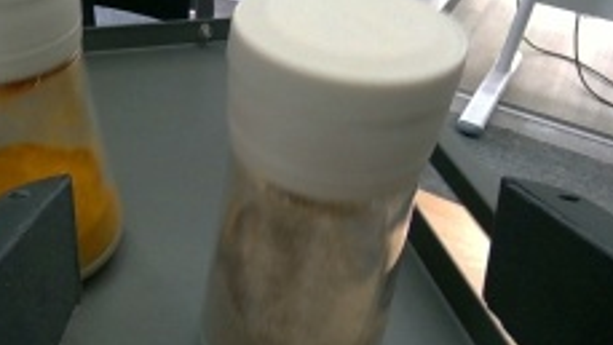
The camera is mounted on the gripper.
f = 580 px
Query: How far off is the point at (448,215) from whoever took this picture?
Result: 18.1 in
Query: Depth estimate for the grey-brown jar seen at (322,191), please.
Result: 5.6 in
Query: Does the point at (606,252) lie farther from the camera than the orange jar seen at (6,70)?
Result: no
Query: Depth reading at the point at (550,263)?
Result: 3.5 in
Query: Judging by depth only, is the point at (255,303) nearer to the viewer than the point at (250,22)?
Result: no
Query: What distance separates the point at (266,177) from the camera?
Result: 5.8 in
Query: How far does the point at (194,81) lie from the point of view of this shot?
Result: 14.1 in
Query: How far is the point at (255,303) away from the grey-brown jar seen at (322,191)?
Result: 1.9 in
